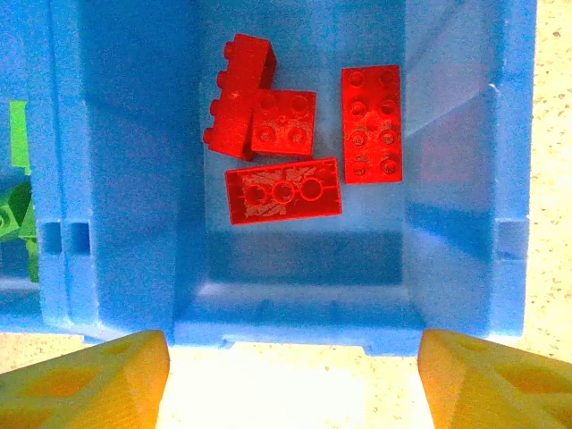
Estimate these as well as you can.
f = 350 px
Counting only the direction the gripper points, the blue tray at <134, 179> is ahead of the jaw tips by 0.066 m.
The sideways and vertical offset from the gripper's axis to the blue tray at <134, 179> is 0.064 m to the left and 0.023 m up.
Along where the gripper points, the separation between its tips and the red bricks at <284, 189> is 0.120 m.
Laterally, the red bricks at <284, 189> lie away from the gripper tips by 0.004 m to the left.
